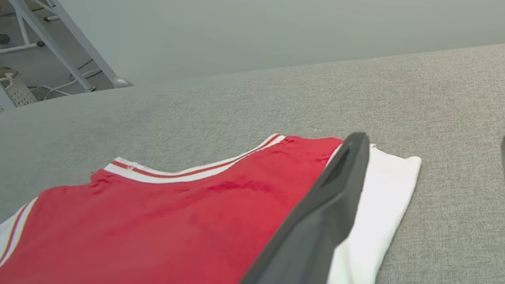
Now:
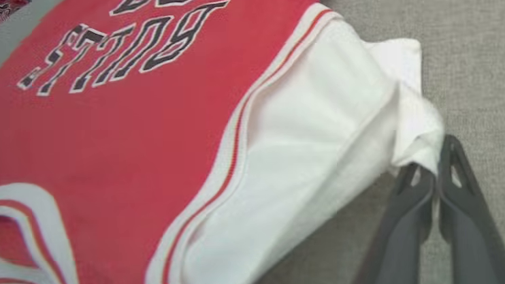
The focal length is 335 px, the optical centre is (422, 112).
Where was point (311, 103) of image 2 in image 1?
[341, 260]
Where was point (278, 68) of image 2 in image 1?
hidden
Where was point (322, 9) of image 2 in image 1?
hidden
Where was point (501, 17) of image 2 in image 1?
[475, 194]
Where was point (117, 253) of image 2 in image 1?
out of view
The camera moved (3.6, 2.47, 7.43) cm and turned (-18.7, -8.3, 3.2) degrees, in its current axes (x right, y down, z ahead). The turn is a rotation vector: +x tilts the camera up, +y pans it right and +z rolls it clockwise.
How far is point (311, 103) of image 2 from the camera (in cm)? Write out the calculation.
In image 1: (341, 260)
Lens distortion: small
With the camera's turn undone = (341, 260) rotated by (18.7, 8.3, -3.2) degrees = (400, 143)
Disparity in x = 400 - 311 = 89 px
Pixels from centre = 400 - 422 = -22 px
Depth = (focal length × move right - pixels from centre × move ahead) / disparity = (335 × 3.6 - (-22) × 7.43) / 89 = (1206 - (-163.46)) / 89 = 1369.46 / 89 = 15.4 cm
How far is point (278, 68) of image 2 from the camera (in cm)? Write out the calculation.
In image 1: hidden, so can't triangulate
Depth by eye ≈ 16.7 cm
